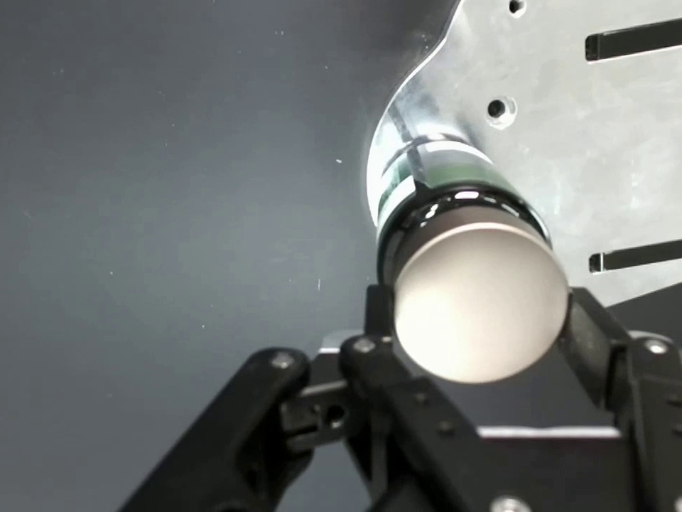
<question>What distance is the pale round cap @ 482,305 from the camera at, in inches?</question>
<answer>6.1</answer>
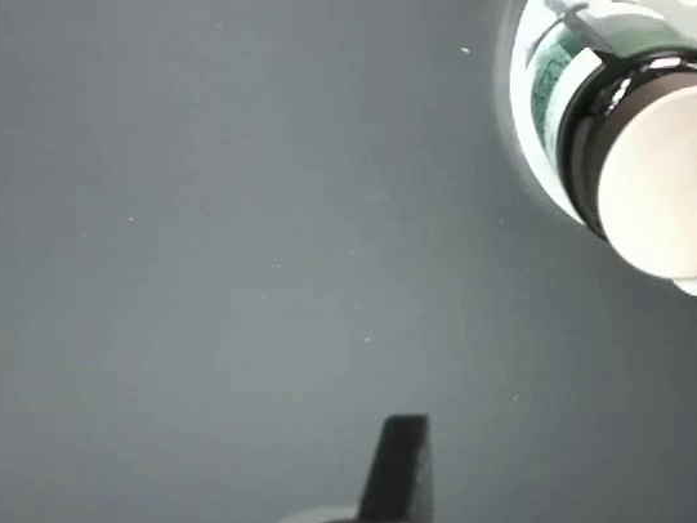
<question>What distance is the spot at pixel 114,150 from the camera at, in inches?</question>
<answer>15.4</answer>
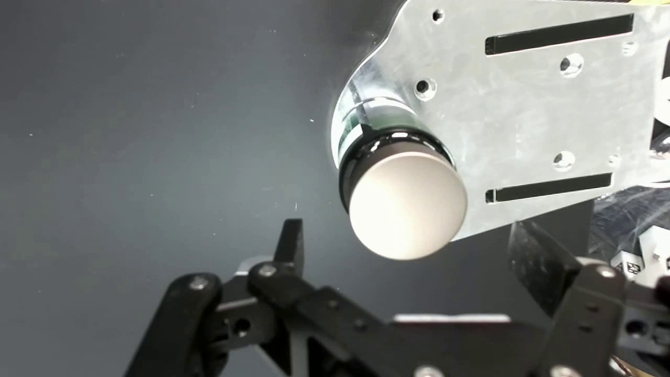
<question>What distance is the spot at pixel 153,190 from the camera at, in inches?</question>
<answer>12.6</answer>
